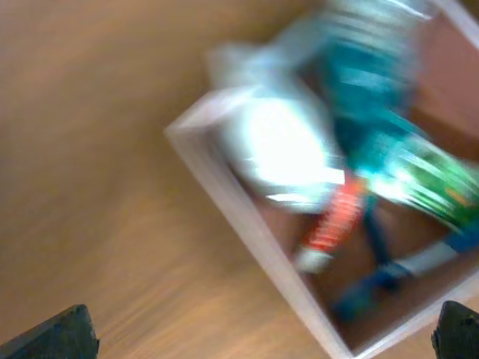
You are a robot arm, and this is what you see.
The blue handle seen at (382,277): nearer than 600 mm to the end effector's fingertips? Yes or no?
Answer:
Yes
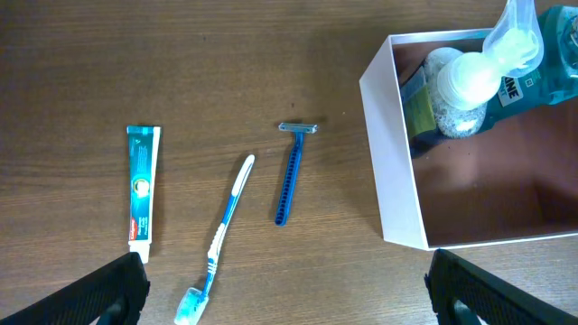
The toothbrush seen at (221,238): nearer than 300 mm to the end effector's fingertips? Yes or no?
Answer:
Yes
